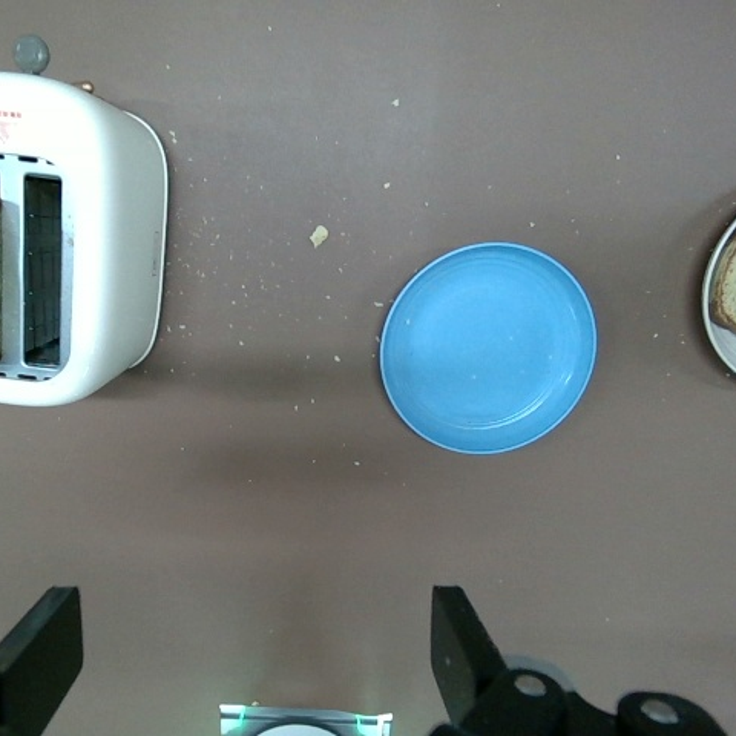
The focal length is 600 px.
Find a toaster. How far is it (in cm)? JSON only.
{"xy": [74, 167], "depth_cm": 38.1}
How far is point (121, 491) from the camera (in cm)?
61.1
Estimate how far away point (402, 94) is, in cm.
51.3
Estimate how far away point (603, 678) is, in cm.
65.6
